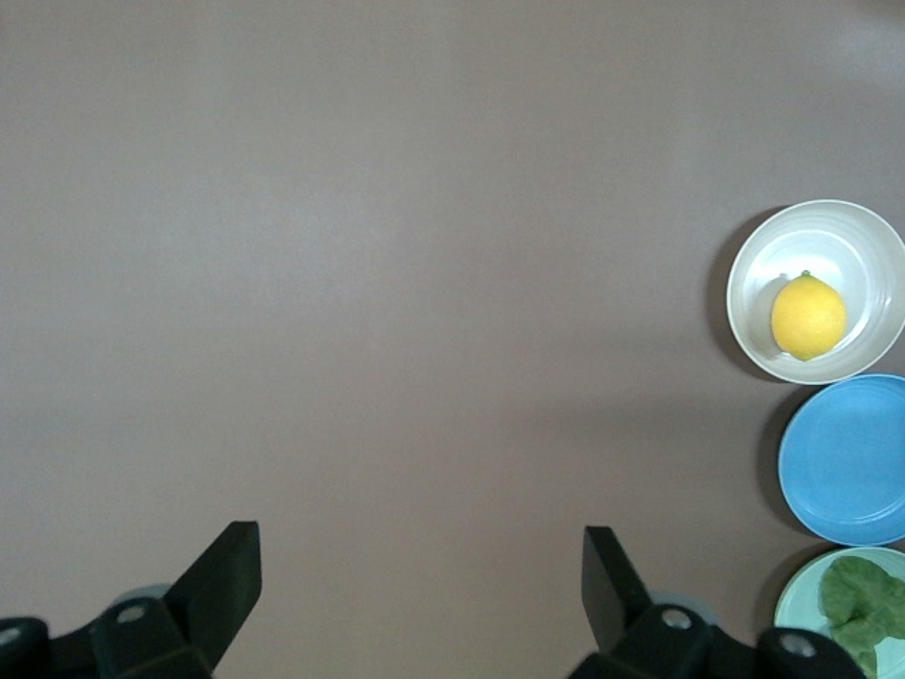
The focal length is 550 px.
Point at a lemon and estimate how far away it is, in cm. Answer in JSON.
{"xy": [809, 316], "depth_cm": 55.0}
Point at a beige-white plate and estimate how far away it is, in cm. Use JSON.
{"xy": [754, 269], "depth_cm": 59.5}
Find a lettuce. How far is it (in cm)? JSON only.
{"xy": [863, 594], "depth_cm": 62.3}
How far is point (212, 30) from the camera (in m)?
0.585
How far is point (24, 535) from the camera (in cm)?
65.1
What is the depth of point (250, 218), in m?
0.606
